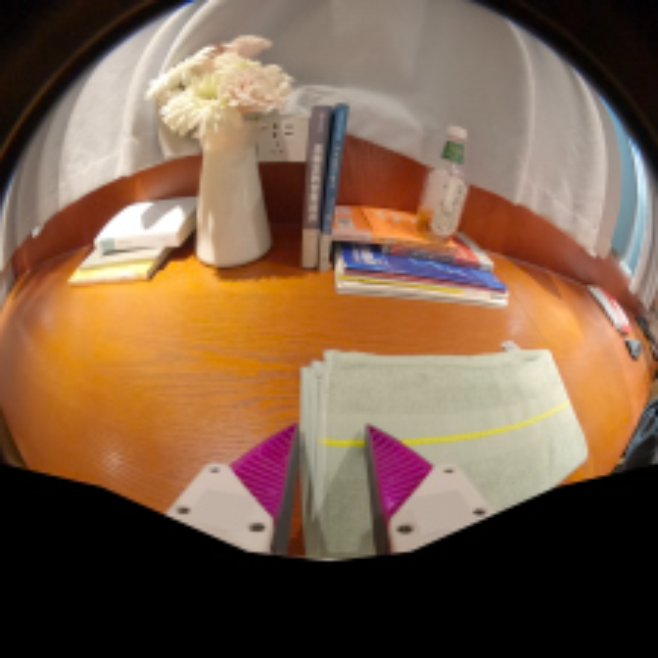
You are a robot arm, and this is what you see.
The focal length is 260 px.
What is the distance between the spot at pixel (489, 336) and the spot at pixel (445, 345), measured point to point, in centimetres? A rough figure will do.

Somewhere around 9 centimetres.

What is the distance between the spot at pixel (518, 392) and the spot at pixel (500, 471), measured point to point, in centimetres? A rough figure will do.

Somewhere around 11 centimetres.

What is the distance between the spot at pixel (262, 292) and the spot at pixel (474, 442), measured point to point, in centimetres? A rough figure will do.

Somewhere around 30 centimetres.

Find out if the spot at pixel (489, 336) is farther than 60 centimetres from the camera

No.

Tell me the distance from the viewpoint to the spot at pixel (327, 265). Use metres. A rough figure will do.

Somewhere near 0.37 metres.

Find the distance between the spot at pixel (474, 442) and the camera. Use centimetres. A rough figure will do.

I'd estimate 19 centimetres.

